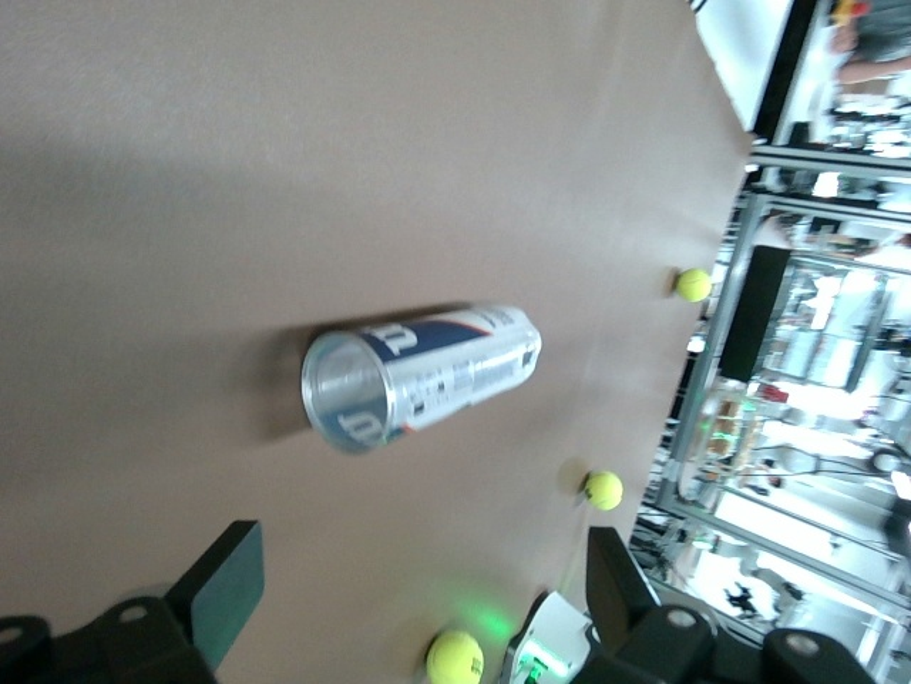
> which way to nudge the arm for the can at x=377, y=384, left or right
Left
> What's the camera's distance to the can at x=377, y=384?
Approximately 331 mm
> In the gripper's camera frame: up or down to point at the can at x=377, y=384?
Up
